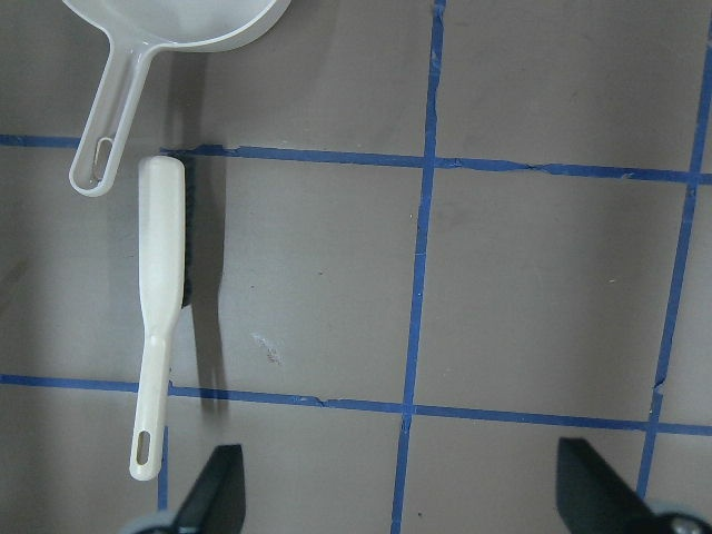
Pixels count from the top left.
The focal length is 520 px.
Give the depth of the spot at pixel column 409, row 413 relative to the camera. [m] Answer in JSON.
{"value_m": 0.51}

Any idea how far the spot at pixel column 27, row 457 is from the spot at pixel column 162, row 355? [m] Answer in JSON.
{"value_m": 0.23}

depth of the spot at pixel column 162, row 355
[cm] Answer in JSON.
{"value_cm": 45}

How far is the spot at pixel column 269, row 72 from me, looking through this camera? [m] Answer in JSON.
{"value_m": 0.47}

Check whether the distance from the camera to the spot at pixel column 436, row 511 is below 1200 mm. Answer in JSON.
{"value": true}

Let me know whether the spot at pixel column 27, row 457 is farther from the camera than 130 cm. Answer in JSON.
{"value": false}

